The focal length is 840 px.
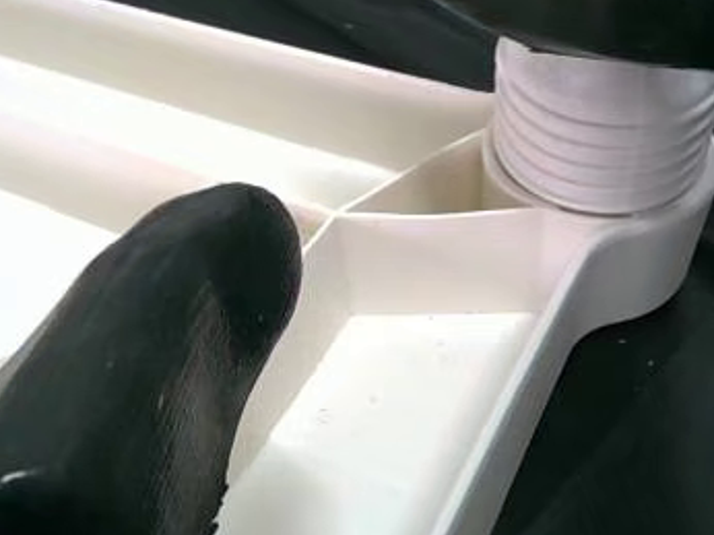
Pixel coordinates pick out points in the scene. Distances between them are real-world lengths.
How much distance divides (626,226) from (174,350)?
0.12 meters

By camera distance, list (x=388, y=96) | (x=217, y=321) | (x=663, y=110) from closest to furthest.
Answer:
(x=217, y=321) < (x=663, y=110) < (x=388, y=96)

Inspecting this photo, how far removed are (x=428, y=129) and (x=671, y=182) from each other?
6.6 centimetres

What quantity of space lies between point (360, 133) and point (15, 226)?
90mm

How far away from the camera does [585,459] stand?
16.9cm

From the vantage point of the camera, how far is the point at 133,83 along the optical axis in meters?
0.23

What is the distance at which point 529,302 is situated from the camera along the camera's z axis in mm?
171

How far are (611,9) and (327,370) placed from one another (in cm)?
9.5

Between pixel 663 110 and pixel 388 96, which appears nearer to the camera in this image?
pixel 663 110

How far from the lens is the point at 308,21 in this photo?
0.29 m

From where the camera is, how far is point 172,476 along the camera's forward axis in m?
0.07

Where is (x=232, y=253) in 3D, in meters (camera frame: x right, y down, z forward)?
(-0.012, -0.002, 0.084)

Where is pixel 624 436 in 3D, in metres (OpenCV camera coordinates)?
(0.055, 0.035, 0.171)

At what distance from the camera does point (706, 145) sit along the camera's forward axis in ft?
0.53

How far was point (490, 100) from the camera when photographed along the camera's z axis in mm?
187

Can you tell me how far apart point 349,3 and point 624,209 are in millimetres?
162

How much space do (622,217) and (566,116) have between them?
0.03m

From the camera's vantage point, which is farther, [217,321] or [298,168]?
[298,168]

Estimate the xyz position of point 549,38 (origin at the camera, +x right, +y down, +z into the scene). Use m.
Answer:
(0.031, -0.037, 0.130)

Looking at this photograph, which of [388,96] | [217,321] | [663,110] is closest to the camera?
[217,321]

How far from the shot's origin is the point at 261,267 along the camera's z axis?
0.292 feet

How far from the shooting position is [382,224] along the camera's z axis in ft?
0.55

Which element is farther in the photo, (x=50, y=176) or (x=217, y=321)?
(x=50, y=176)
